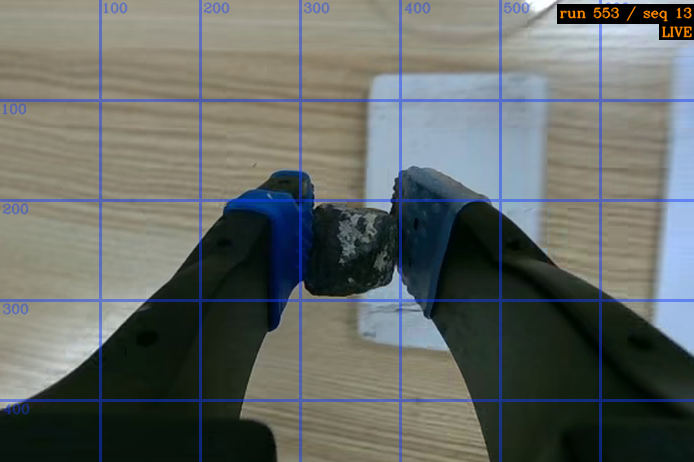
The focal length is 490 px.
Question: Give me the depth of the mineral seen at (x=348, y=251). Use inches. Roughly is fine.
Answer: 5 inches

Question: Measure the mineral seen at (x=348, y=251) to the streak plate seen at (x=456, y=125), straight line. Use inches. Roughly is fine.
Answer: 3 inches

